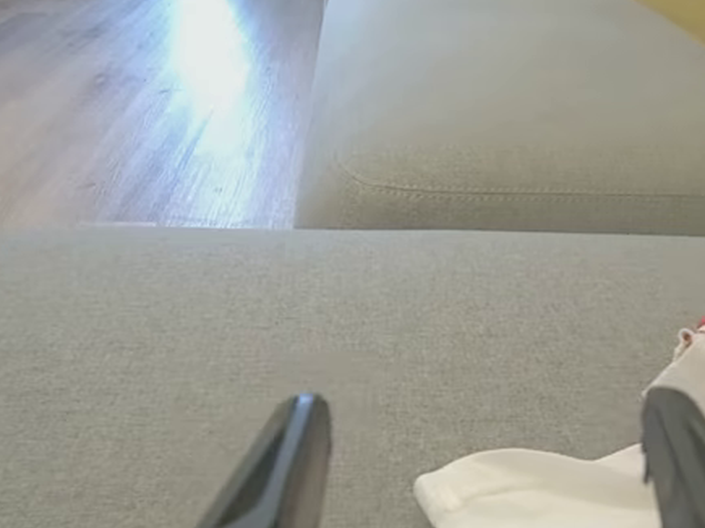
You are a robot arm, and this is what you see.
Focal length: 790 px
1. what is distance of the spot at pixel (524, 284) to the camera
The spot at pixel (524, 284) has a depth from the camera of 41.1 cm.
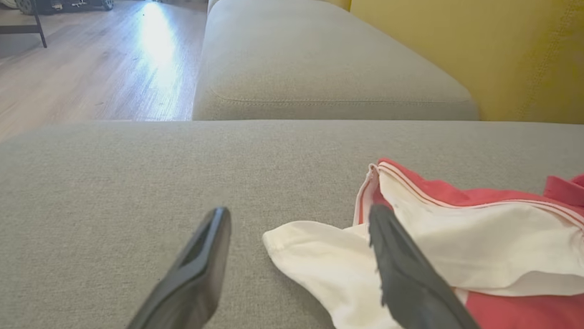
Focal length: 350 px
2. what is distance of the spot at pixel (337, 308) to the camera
The spot at pixel (337, 308) has a depth from the camera of 19.1 cm.
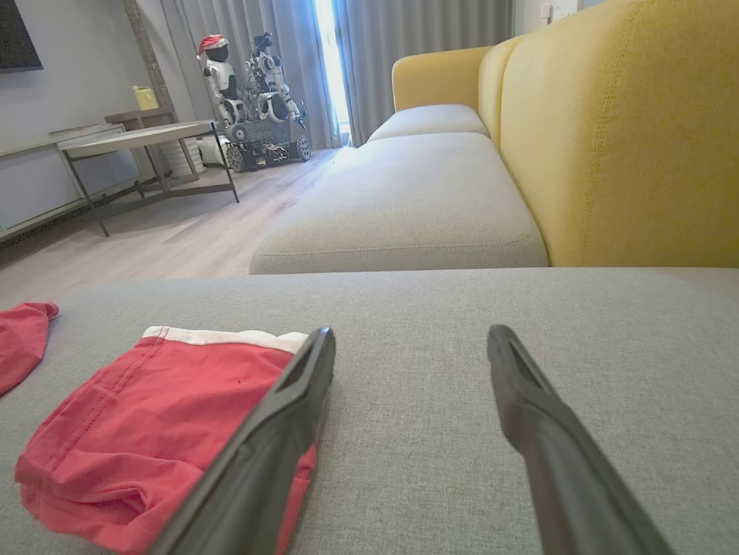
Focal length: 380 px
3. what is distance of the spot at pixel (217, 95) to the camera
The spot at pixel (217, 95) has a depth from the camera of 359.3 cm.
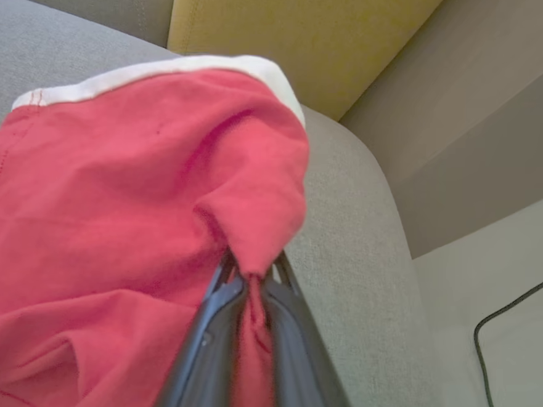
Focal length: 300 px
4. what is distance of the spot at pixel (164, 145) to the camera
The spot at pixel (164, 145) has a depth from the camera of 13.6 cm.
